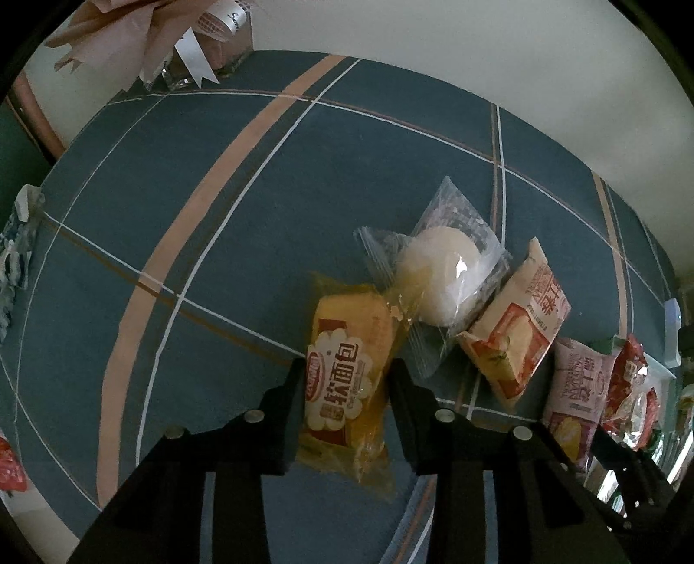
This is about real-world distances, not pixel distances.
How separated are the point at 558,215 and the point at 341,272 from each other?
0.238 meters

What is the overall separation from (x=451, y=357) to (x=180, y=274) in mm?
184

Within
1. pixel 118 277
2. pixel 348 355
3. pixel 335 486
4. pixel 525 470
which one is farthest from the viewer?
pixel 118 277

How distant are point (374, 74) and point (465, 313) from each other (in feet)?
1.016

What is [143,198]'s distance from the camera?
172 mm

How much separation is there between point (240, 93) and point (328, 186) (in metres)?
0.189

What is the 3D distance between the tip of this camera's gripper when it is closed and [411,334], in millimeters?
43

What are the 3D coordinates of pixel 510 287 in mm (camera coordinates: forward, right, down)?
(138, 100, -6)

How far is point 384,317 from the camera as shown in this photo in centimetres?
11.3

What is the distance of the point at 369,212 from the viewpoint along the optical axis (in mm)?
178

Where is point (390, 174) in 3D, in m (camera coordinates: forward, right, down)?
(0.191, 0.035, -0.097)

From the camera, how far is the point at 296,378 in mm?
99

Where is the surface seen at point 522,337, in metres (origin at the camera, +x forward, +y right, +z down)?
(0.124, 0.098, 0.021)

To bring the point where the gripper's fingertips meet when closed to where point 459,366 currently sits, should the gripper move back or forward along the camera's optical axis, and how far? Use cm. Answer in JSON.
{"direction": "forward", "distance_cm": 2.1}

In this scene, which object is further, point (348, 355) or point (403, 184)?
point (403, 184)

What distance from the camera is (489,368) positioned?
0.418ft

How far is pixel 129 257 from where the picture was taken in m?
0.156

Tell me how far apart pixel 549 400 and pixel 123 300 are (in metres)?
0.317

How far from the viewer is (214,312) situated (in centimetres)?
15.1

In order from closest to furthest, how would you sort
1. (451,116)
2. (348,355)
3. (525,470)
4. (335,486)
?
(525,470) → (348,355) → (335,486) → (451,116)

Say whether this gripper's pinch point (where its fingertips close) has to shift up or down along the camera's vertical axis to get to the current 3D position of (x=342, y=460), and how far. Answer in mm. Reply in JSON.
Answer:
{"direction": "down", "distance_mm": 35}

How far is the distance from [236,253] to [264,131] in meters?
0.126

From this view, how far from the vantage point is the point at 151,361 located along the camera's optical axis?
0.138 meters

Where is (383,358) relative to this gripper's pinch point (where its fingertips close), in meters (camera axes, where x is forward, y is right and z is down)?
(-0.024, 0.016, -0.010)

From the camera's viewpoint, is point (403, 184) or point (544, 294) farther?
point (403, 184)

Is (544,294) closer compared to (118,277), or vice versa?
(544,294)

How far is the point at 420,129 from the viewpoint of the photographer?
21.3 cm
